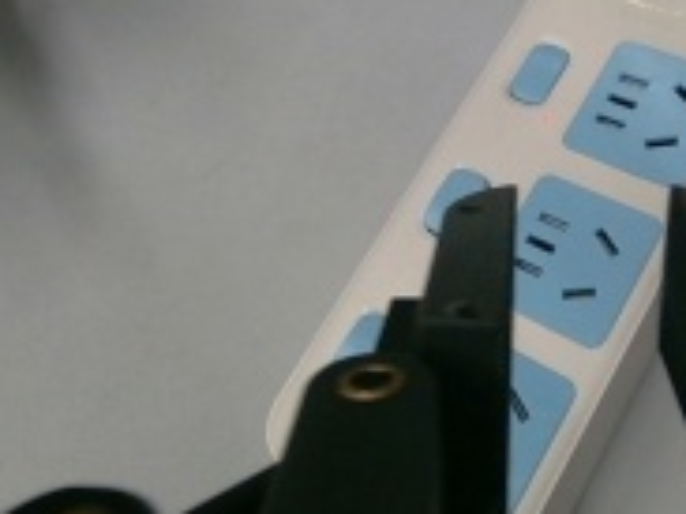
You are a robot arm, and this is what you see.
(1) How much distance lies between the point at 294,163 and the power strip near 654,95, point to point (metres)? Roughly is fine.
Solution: 0.12 m.
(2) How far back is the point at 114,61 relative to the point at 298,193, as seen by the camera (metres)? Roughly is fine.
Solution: 0.06 m.
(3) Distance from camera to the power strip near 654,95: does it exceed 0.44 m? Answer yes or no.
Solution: No.
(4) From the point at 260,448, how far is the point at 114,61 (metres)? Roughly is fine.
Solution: 0.17 m.
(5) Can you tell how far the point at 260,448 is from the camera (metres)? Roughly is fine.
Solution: 0.24 m.
